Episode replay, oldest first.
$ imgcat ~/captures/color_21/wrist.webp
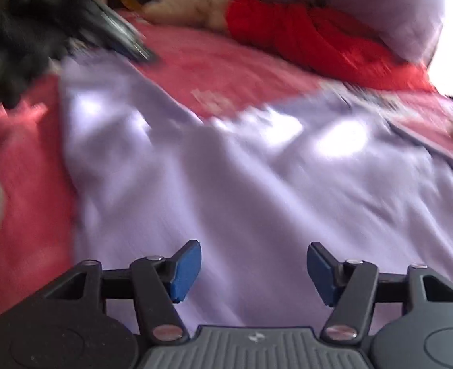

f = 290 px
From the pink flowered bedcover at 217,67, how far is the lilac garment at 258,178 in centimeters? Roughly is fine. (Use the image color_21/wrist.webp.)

about 31 cm

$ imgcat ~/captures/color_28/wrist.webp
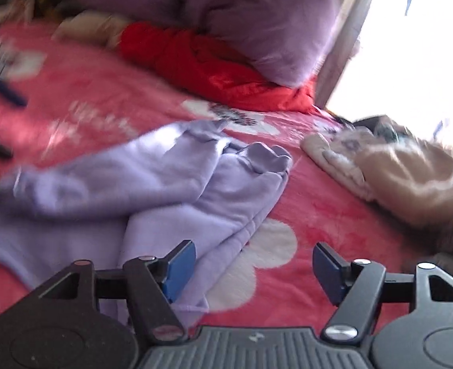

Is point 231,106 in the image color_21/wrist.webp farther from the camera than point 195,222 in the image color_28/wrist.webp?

yep

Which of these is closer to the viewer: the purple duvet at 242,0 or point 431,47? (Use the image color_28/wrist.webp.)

the purple duvet at 242,0

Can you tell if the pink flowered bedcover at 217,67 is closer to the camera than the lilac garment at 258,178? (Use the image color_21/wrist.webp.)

nope

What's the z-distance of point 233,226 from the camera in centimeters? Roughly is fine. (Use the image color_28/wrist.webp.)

about 31 cm

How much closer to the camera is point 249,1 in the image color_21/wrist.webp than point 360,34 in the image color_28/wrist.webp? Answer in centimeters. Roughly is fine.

124 cm

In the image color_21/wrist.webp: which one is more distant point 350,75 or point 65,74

point 350,75

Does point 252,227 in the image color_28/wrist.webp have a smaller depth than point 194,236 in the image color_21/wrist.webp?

nope

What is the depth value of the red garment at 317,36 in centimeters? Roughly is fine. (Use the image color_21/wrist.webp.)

about 55 cm

